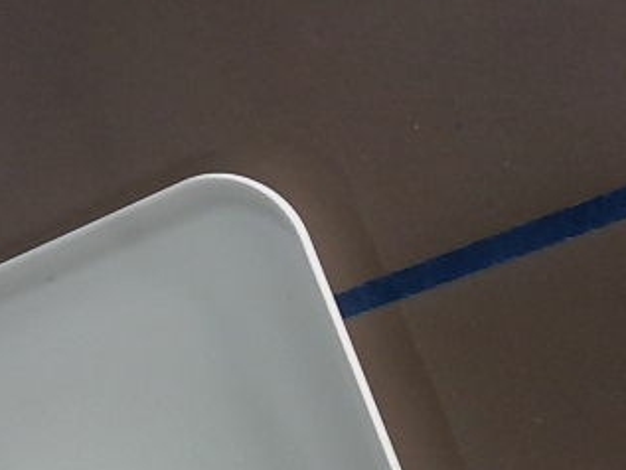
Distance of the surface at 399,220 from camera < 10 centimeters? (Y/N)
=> N
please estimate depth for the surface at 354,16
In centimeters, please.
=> about 31.1 centimeters
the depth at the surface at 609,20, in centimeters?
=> about 28.7 centimeters
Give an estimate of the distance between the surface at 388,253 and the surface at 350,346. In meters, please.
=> about 0.035 meters
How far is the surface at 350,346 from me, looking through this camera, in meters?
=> about 0.319 meters
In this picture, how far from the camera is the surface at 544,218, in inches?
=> about 11.8 inches
